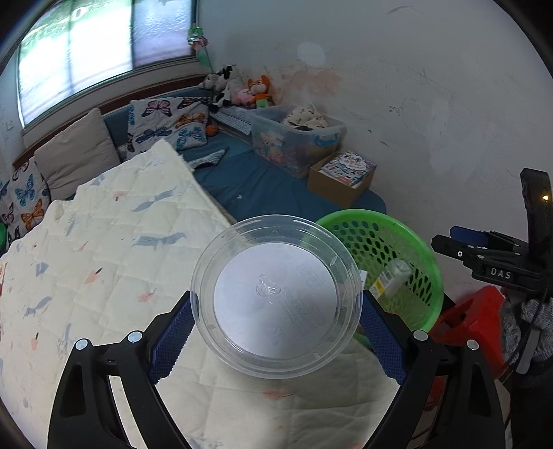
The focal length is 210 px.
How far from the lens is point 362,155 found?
2.981ft

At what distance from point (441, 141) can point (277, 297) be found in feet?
2.86

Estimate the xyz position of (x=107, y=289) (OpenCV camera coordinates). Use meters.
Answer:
(-0.229, 0.074, 0.216)

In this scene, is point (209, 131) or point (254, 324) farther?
point (209, 131)

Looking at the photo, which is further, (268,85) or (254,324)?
(268,85)

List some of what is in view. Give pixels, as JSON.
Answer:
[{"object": "clear plastic lid", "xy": [277, 297]}]

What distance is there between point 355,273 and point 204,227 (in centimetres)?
24.0

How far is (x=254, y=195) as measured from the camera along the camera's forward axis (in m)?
0.85

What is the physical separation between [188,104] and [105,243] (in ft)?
4.45

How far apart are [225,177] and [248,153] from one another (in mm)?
263

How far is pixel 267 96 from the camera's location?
1.15 m

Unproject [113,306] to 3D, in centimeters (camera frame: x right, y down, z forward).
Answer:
(-20.7, 9.1, 20.2)

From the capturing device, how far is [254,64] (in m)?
1.10

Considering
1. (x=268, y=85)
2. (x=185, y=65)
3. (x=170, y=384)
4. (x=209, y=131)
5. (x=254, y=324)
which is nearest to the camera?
(x=254, y=324)

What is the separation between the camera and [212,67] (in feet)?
4.62

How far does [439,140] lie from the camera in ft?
1.89

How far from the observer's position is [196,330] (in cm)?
20.1

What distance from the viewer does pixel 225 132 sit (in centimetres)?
136.4
